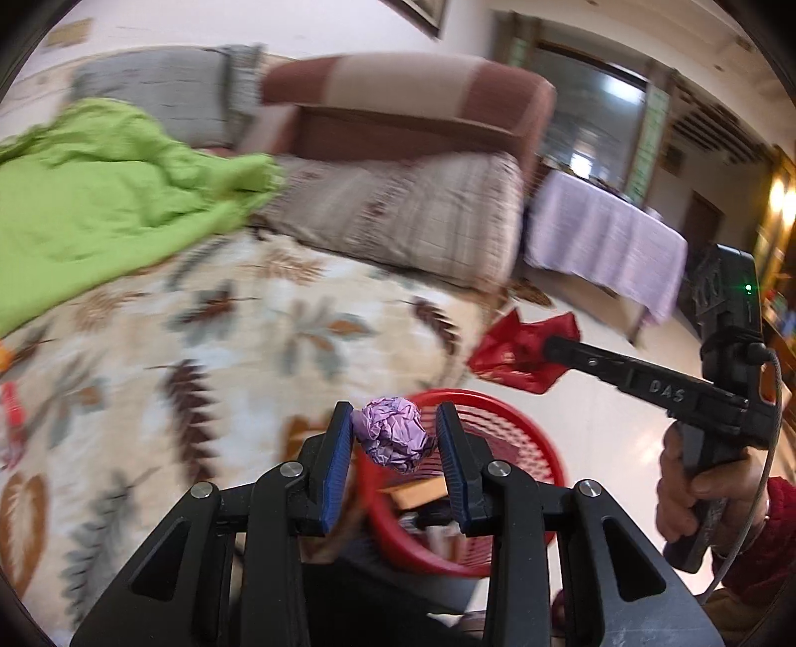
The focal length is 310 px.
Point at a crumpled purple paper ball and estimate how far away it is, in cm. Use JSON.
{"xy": [392, 436], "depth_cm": 10.3}
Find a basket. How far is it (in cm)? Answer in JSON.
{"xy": [523, 448], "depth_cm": 31.4}
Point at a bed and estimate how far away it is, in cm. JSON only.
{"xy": [248, 348], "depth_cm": 33.4}
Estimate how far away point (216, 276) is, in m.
0.46
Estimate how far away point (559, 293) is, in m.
1.84
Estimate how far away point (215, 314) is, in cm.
37.6
